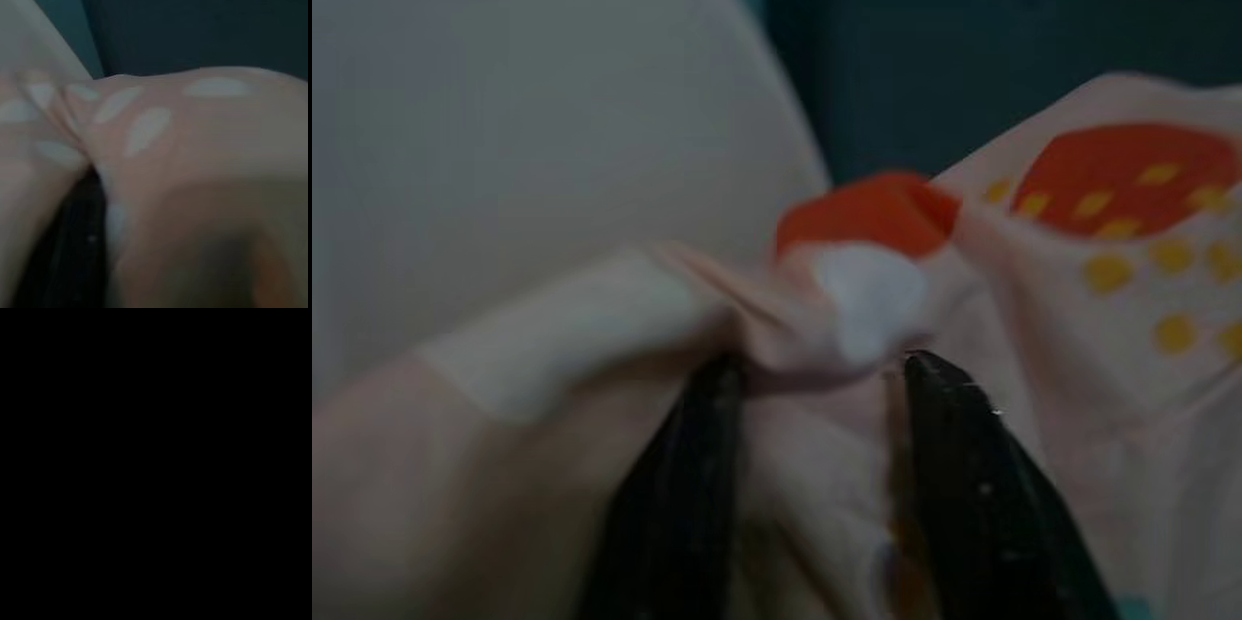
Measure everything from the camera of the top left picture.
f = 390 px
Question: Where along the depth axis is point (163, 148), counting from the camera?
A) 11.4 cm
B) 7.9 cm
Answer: B

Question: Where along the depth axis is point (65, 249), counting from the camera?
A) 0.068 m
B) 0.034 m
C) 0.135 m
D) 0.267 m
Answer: A

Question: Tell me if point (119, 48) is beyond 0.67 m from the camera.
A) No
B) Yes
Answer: A

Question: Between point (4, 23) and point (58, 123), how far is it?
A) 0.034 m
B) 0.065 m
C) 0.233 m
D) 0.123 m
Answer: C

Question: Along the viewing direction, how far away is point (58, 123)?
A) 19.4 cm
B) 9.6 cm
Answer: B

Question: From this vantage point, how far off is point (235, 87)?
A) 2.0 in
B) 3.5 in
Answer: B

